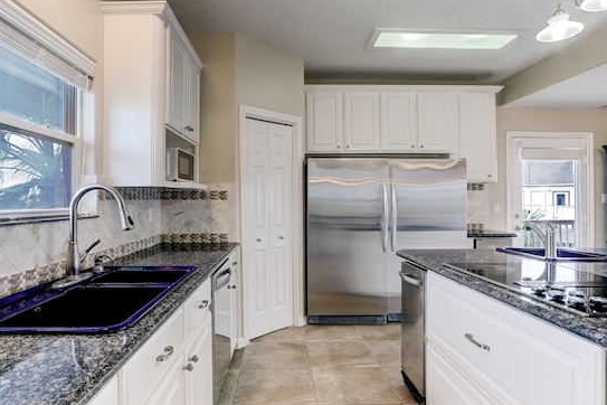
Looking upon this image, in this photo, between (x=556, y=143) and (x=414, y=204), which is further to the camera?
(x=556, y=143)

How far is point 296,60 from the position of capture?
11.1ft

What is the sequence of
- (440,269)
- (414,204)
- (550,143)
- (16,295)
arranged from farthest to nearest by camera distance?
(550,143) → (414,204) → (440,269) → (16,295)

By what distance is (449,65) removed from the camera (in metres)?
3.73

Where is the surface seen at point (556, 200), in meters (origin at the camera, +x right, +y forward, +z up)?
(3.11, 4.35, 0.02)

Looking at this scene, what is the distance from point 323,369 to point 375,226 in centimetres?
141

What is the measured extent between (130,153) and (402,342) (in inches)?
80.5

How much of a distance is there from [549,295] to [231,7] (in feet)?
8.49

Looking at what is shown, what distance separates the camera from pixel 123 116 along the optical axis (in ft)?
6.23

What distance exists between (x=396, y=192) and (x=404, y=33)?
141 cm

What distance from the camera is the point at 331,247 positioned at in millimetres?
3349

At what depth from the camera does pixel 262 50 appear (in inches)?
122

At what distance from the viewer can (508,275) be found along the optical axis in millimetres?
1490

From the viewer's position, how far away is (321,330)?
10.8 ft

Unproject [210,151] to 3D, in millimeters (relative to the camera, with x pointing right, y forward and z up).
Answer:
(-781, 2858, 427)

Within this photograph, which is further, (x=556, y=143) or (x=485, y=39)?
(x=556, y=143)

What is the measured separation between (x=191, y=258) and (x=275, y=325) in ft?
4.82

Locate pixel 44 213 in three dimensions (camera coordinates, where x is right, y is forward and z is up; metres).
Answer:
(-1.12, 1.45, -0.05)

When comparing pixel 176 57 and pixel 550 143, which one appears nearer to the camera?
pixel 176 57

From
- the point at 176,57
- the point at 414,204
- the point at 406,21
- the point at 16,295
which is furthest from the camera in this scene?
the point at 414,204

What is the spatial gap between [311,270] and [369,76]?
7.67ft

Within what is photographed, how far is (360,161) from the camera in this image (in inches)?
130

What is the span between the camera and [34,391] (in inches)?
24.3
